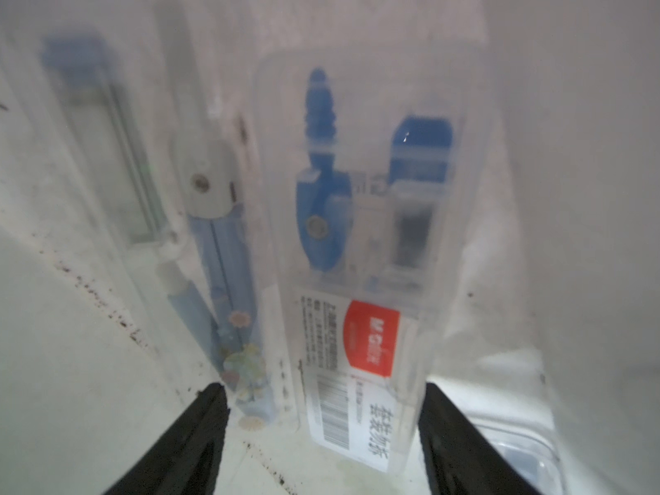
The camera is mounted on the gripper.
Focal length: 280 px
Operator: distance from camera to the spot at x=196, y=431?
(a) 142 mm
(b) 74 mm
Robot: (b)
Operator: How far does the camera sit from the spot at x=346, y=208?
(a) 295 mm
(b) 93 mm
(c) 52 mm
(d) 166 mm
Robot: (b)
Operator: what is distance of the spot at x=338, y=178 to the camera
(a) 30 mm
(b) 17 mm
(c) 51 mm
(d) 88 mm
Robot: (d)
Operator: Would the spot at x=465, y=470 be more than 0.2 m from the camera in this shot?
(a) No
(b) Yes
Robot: (a)
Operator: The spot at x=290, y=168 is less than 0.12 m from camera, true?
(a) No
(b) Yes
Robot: (b)
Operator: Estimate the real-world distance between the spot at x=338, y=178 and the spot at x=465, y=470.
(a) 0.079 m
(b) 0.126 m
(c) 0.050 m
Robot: (a)
